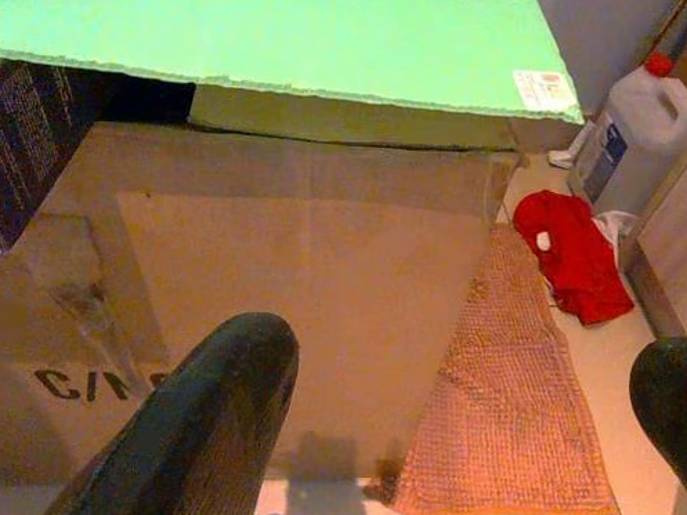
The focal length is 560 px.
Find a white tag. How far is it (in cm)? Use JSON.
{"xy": [545, 91], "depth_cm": 22.7}
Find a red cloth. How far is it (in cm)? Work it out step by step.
Pixel: (579, 268)
Opposite edges: (542, 273), (604, 239)
Apparent size = √((604 - 542)² + (273 - 239)²) = 71 px
Actual size ≈ 11.9 cm
Distance from the camera = focal length · actual size / apparent size = 560 · 11.9 / 71 = 93.9 cm
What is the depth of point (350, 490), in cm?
66.3
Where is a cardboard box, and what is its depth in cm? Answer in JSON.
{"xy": [358, 243], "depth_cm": 31.6}
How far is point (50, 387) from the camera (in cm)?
43.2
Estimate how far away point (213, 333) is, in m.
0.09
